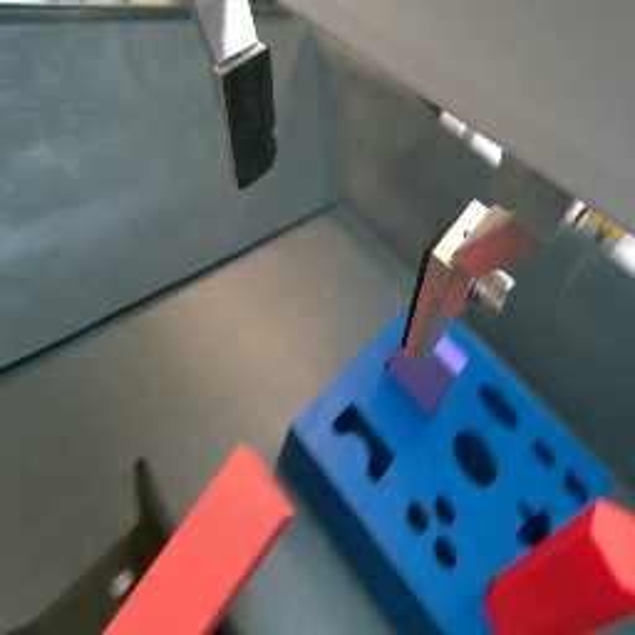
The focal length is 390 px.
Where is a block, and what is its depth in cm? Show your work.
Location: (194, 581)
Edges: (174, 538), (241, 585)
Apparent span = √((241 − 174)² + (585 − 538)²) = 82 px
True span ≈ 4.2 cm
Distance from the camera = focal length × true span / apparent span = 390 × 4.2 / 82 = 20.0 cm
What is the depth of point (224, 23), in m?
0.132
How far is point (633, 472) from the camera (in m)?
0.440
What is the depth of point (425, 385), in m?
0.346
